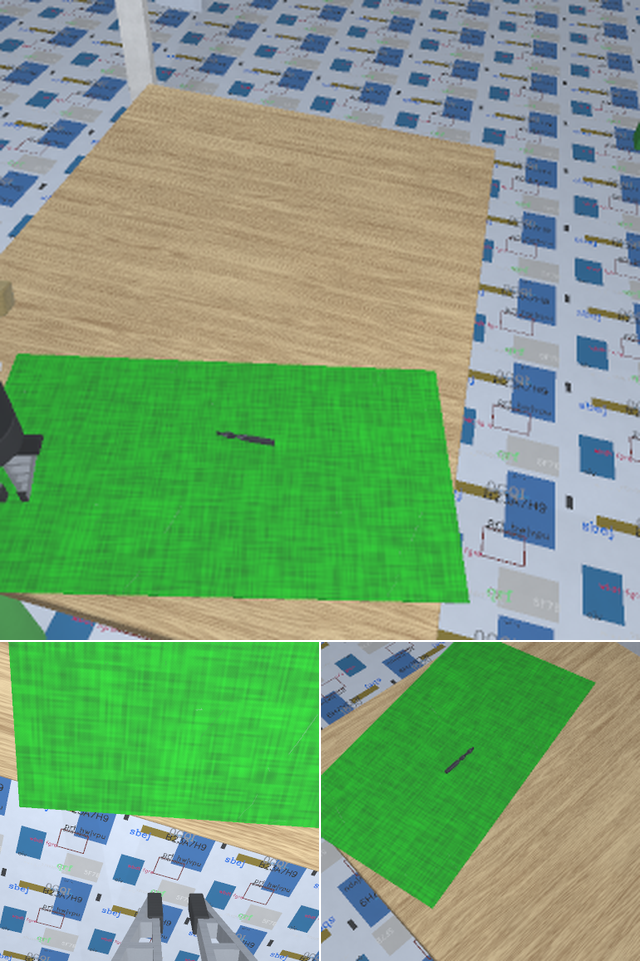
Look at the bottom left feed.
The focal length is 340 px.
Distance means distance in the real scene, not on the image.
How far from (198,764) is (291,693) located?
0.317 ft

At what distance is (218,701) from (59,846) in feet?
3.70

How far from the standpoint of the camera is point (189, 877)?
4.509ft

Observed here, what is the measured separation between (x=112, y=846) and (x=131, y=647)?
1090 millimetres

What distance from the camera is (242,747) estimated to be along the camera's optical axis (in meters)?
0.30

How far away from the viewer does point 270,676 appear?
11.10 inches

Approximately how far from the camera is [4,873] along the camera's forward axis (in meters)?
1.33

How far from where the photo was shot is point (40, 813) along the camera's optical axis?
1.24 meters

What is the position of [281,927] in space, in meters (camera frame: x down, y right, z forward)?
(0.551, 0.528, 1.496)

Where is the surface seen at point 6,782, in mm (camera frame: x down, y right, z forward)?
(-67, -550, 1183)

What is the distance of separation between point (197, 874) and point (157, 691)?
116.7cm

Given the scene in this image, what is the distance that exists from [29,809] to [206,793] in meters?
1.05

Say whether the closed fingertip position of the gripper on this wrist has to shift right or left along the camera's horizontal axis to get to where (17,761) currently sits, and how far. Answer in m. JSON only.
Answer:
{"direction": "left", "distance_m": 0.136}

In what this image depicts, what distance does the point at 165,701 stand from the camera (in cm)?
28.5

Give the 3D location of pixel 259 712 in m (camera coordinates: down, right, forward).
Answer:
(-0.076, 0.085, 0.293)

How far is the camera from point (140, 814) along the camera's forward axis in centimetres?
32.4

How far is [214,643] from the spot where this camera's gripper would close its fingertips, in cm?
20.6

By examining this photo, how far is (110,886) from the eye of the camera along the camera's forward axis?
1374mm

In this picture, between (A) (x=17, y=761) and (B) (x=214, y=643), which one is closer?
(B) (x=214, y=643)

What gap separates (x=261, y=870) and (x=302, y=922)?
0.34m

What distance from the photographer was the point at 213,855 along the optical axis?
52.71 inches
